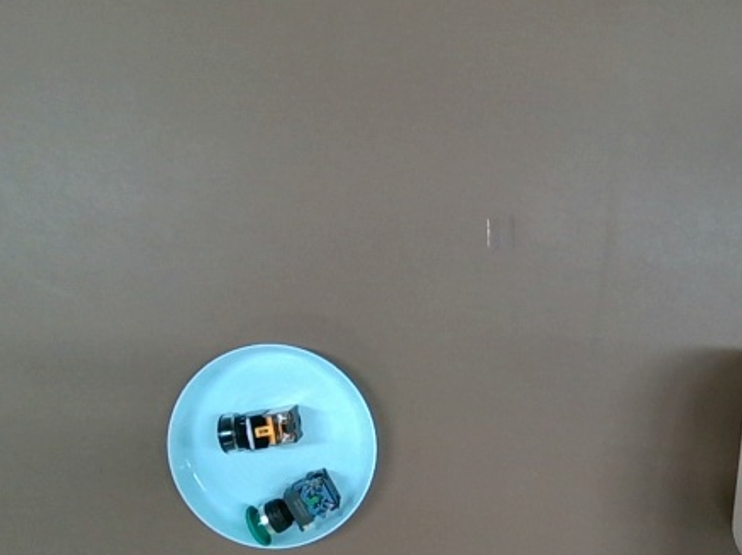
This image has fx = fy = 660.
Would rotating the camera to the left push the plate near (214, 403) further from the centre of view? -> No.
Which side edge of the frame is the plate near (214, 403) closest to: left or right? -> Left.
